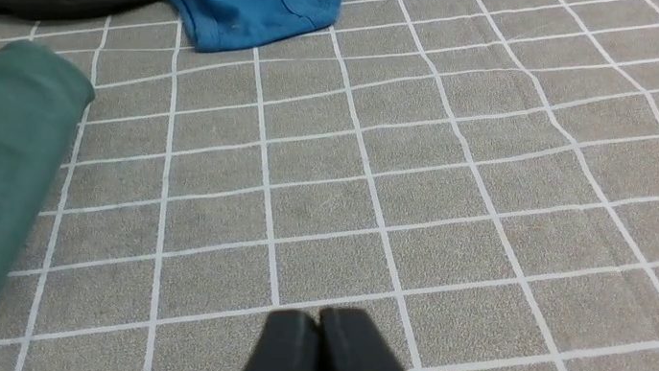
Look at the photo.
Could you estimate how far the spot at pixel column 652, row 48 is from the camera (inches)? around 19.2 in
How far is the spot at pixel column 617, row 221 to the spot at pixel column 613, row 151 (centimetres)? around 5.2 cm
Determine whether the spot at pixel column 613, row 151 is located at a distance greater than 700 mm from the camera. no
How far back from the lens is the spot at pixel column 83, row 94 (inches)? around 18.0 in
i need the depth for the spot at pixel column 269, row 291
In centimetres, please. around 35.4 cm
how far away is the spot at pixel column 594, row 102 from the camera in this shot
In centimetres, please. around 44.9 cm
